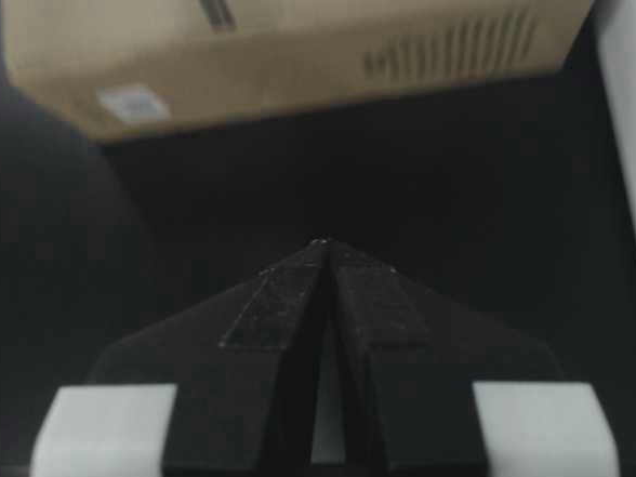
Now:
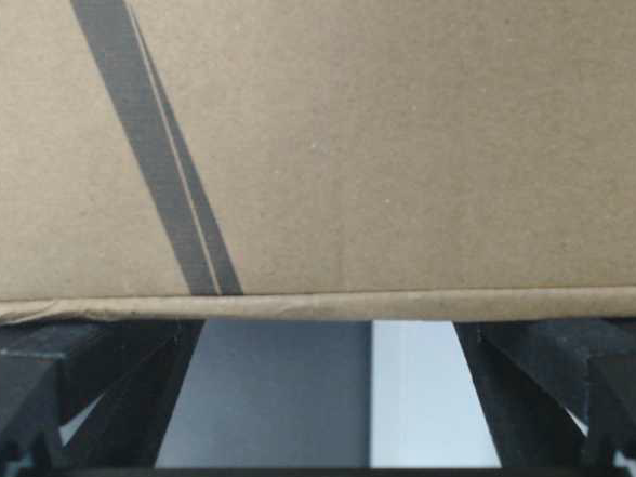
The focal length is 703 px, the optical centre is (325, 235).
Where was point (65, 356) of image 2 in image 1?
on the gripper
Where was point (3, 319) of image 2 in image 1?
moved
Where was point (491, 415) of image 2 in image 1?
on the gripper
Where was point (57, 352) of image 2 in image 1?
on the gripper
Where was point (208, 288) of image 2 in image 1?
moved
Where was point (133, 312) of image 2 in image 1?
moved
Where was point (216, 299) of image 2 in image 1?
moved
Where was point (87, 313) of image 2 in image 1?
moved
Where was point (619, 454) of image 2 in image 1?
on the gripper
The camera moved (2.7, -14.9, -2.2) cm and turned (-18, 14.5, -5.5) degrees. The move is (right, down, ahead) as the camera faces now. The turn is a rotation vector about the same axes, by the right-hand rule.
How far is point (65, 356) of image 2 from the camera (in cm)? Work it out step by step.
In image 1: it moves with the camera, so can't triangulate
Depth by eye ≈ 8.7 cm
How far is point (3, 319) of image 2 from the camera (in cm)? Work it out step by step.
In image 1: it moved, so can't triangulate
Depth by eye ≈ 9.6 cm
